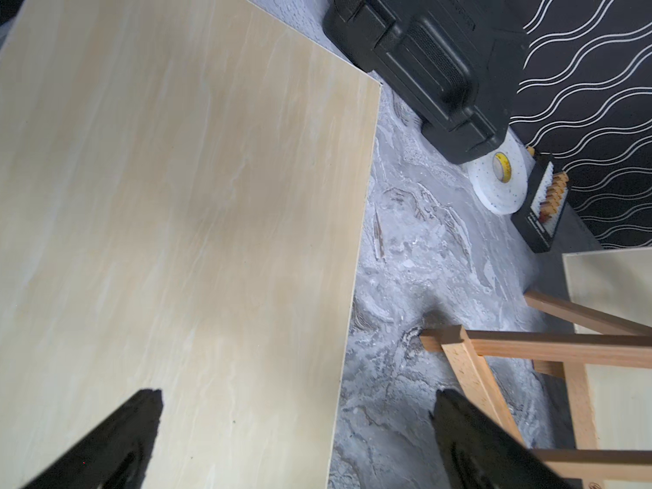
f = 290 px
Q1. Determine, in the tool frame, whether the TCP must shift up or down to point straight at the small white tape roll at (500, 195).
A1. down

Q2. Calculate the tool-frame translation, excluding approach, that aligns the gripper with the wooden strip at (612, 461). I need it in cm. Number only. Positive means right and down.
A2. (27.6, 18.8)

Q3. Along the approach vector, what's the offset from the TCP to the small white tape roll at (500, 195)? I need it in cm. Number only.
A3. 32.1

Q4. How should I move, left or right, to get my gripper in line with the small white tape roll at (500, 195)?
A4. right

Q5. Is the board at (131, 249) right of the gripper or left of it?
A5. left

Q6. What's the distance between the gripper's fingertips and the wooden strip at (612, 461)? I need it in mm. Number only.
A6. 345

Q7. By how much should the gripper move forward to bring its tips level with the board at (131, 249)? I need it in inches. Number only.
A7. 5.0

